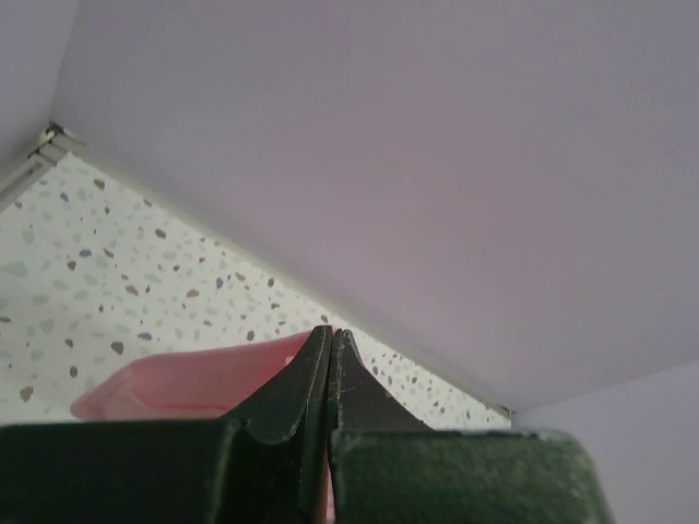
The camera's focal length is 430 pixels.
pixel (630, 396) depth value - 92.3 centimeters
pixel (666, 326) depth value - 79.7 centimeters
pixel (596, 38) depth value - 47.2 centimeters
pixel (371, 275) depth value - 81.1 centimeters
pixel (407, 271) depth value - 78.9 centimeters
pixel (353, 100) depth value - 56.9 centimeters
